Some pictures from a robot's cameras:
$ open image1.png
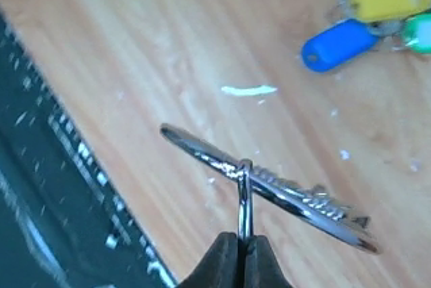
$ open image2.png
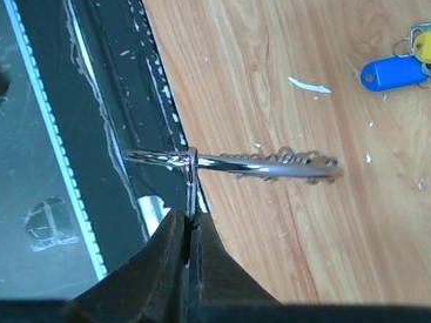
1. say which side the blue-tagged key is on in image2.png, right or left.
Right
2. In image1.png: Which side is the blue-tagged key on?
Right
